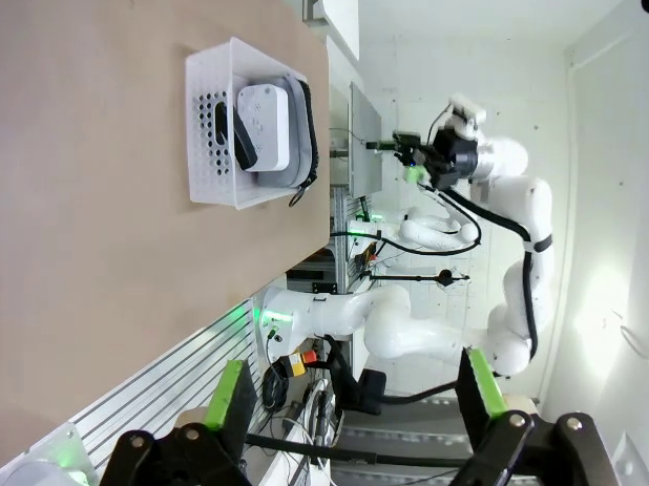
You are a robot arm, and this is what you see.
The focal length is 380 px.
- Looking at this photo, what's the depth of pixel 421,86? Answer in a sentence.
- The camera sees pixel 421,86 at a depth of 317.9cm.
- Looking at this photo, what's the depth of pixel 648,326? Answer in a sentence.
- The camera sees pixel 648,326 at a depth of 172.1cm.
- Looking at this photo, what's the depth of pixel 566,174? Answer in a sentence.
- The camera sees pixel 566,174 at a depth of 291.1cm.
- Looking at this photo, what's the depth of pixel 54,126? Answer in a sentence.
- The camera sees pixel 54,126 at a depth of 26.2cm.
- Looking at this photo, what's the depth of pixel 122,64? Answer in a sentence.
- The camera sees pixel 122,64 at a depth of 32.9cm.
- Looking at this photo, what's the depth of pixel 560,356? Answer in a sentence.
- The camera sees pixel 560,356 at a depth of 312.5cm.
